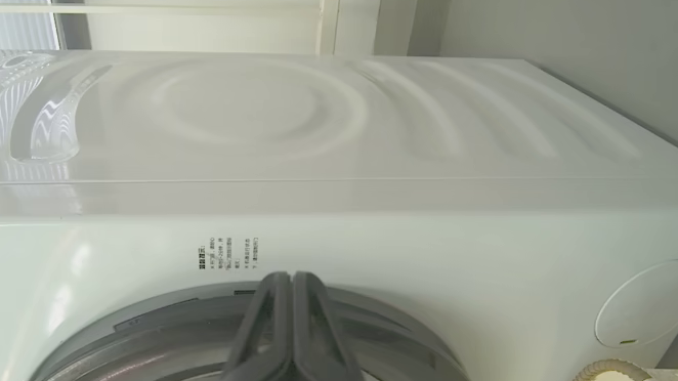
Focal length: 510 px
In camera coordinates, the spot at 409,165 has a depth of 483 millimetres.
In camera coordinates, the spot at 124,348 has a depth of 372 millimetres.
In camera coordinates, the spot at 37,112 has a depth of 513 millimetres.
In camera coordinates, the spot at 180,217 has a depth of 368 millimetres.
